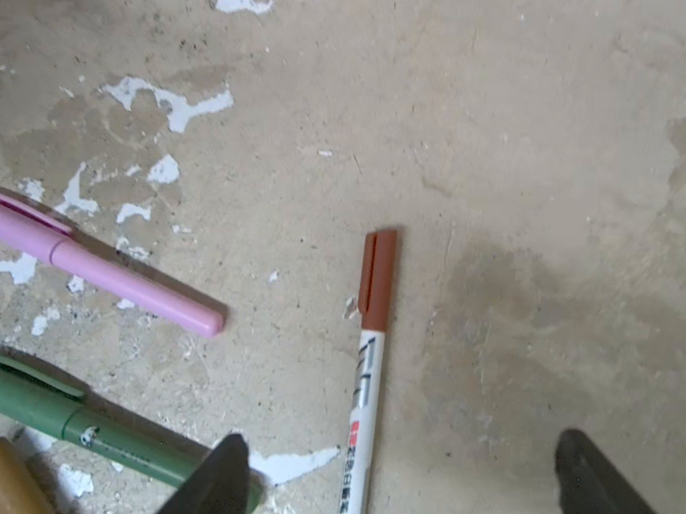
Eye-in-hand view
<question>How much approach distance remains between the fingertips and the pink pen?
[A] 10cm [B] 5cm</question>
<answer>A</answer>
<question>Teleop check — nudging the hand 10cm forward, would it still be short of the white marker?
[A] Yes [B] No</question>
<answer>B</answer>
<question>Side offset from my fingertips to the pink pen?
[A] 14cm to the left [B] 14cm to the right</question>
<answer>A</answer>
